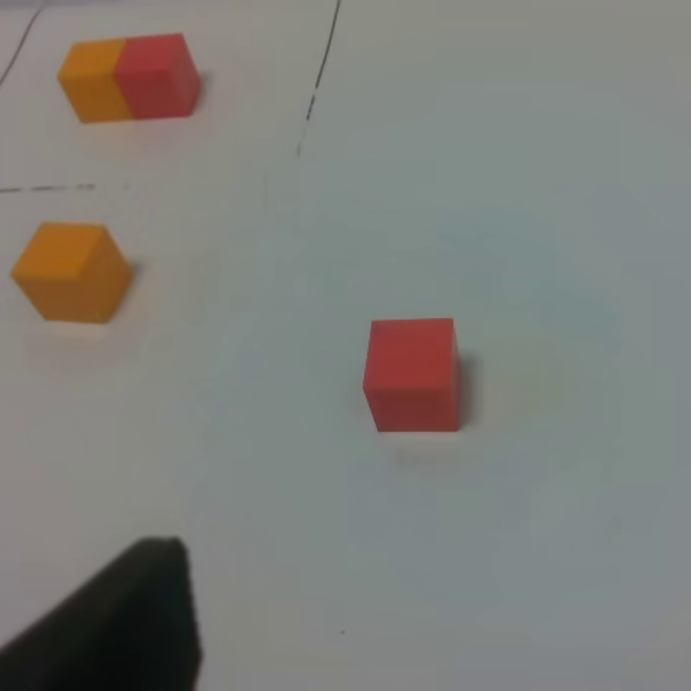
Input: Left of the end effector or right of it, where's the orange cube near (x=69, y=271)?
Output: Left
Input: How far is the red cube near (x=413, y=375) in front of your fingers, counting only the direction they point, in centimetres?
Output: Around 26 centimetres
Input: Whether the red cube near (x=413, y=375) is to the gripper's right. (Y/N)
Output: N
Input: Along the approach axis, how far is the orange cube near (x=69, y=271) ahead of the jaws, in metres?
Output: Around 0.35 metres
